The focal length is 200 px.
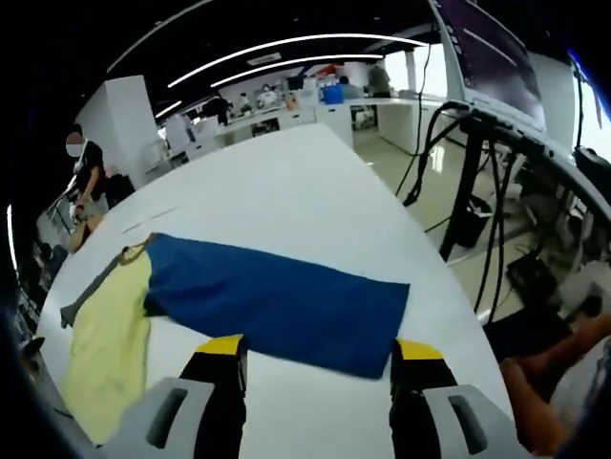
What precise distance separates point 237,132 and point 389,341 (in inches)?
144.99

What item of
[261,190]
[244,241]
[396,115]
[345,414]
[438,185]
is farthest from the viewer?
[396,115]

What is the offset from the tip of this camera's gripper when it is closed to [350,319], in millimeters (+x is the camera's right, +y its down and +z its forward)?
(18, 7, 30)

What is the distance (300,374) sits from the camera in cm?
13.1

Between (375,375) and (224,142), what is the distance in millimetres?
2857

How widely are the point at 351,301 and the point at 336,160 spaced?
33.7 cm

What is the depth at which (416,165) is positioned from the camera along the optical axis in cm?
207.4

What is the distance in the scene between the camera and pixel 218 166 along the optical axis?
1.936ft

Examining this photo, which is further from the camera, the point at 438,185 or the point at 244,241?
the point at 438,185

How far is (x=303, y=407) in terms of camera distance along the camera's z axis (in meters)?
0.111

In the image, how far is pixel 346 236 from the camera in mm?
234

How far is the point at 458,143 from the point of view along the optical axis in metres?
2.473

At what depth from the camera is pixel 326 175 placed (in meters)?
0.363

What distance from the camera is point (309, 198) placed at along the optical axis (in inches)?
12.23

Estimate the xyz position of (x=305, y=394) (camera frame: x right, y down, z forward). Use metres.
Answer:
(-0.008, 0.109, 0.119)

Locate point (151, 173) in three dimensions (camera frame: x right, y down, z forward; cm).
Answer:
(-234.7, -101.9, 205.3)

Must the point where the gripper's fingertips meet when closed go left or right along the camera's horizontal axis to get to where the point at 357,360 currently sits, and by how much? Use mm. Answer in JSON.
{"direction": "right", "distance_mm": 20}

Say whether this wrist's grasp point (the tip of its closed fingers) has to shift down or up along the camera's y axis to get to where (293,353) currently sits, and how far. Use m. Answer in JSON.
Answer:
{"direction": "down", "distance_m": 0.031}

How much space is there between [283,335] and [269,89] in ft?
20.227

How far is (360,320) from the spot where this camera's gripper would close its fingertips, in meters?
0.038

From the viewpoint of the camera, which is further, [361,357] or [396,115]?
[396,115]

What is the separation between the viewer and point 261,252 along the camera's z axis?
237 millimetres

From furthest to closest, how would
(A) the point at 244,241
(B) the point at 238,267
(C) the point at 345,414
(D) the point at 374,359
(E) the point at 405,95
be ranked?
(E) the point at 405,95 > (A) the point at 244,241 > (B) the point at 238,267 > (D) the point at 374,359 > (C) the point at 345,414

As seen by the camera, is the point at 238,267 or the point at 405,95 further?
the point at 405,95

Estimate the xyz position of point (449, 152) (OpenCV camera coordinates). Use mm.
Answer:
(2020, -1394, 2341)

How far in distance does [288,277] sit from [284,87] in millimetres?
6023

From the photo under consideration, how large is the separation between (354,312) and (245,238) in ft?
0.581
